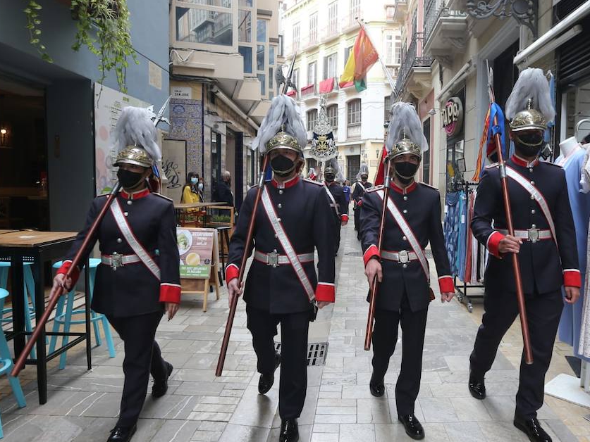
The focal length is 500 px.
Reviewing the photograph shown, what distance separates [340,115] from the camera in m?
40.2

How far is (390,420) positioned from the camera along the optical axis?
359cm

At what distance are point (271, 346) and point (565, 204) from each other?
2362mm

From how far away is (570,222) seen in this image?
125 inches

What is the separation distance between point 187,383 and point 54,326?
1.62 meters

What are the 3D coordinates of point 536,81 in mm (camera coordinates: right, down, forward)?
(1747, -1012, 3411)

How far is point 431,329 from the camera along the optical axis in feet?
19.0

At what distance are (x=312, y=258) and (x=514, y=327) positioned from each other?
3.58 metres

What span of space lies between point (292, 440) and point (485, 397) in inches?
64.6

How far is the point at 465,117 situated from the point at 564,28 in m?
6.03

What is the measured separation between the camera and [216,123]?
15.3 metres

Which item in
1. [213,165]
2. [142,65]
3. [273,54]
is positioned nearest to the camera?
[142,65]

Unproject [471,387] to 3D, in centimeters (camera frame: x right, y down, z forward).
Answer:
(144, 137, 395)

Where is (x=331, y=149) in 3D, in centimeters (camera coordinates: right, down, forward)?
(110, -206, 1443)

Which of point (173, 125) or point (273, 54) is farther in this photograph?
point (273, 54)

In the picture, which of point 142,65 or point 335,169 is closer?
point 142,65

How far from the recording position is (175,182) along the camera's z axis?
1242 cm

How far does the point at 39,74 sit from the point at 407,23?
19.3 metres

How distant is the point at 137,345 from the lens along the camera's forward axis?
3502 mm

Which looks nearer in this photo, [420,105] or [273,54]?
[420,105]

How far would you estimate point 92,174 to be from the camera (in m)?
7.99

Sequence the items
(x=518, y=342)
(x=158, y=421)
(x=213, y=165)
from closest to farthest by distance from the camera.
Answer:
(x=158, y=421)
(x=518, y=342)
(x=213, y=165)

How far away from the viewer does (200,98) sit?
1310 cm
